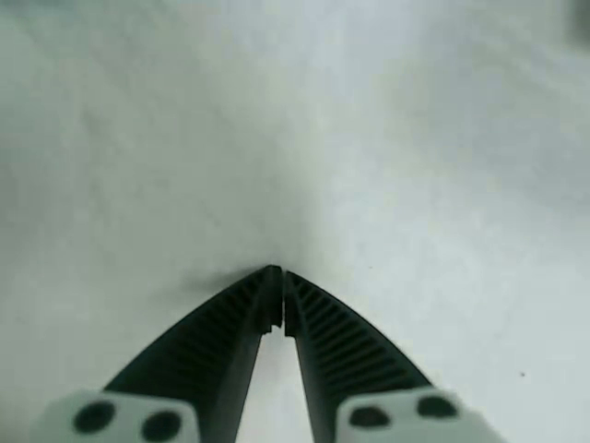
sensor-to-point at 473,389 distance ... 135 mm
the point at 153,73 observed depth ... 105 mm
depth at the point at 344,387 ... 84 mm
